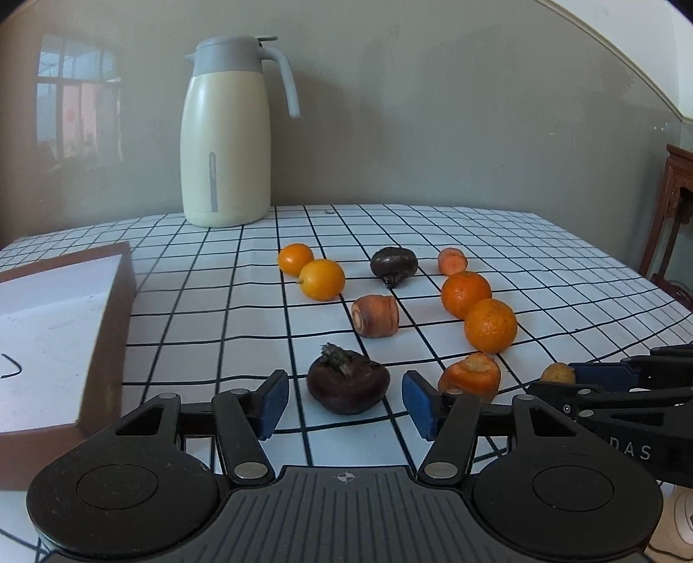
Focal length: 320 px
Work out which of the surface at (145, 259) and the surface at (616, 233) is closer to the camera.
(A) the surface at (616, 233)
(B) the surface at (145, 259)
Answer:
B
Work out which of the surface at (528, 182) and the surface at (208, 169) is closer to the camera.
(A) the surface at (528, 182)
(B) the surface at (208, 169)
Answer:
B
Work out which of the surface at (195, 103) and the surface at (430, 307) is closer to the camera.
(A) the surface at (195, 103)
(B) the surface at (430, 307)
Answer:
B
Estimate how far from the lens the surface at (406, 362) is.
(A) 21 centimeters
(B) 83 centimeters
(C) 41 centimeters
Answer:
A
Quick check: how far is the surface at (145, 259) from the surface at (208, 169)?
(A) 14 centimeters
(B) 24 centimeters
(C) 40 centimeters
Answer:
A
